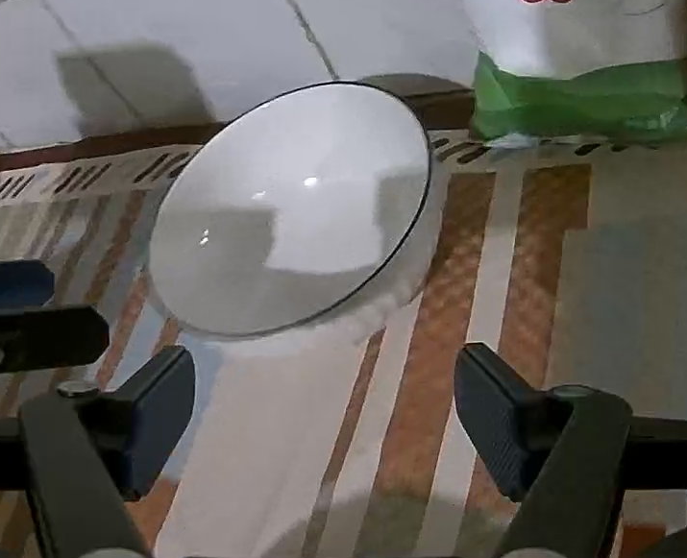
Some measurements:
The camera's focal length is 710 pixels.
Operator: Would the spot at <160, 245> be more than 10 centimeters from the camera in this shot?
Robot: yes
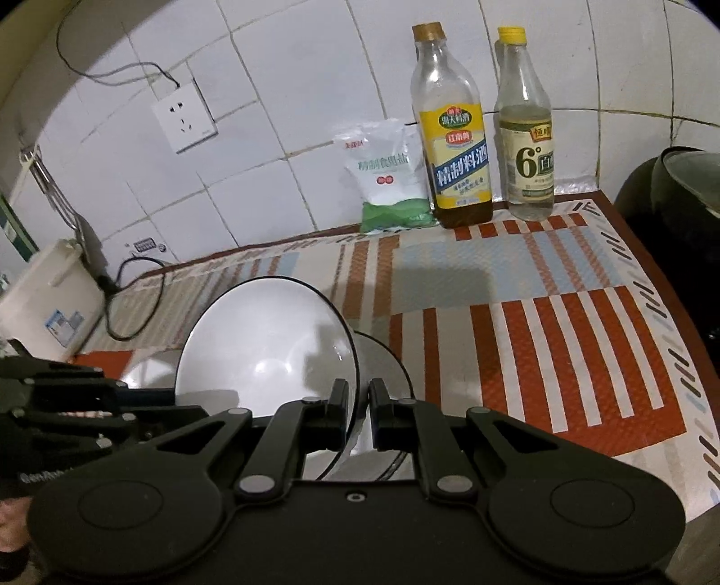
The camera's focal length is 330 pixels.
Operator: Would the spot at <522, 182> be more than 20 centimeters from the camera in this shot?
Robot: yes
